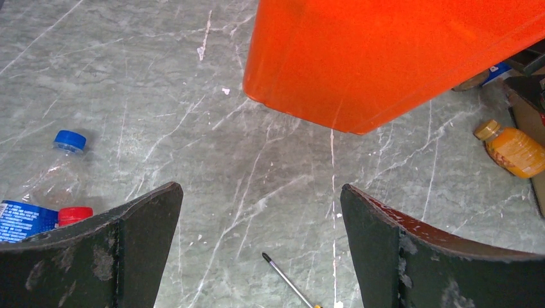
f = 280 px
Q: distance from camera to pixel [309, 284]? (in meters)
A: 0.379
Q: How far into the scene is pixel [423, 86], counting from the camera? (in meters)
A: 0.311
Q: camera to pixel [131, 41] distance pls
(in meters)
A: 0.420
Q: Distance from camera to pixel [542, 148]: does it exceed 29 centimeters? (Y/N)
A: Y.
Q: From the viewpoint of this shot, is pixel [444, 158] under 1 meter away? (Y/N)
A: Y.
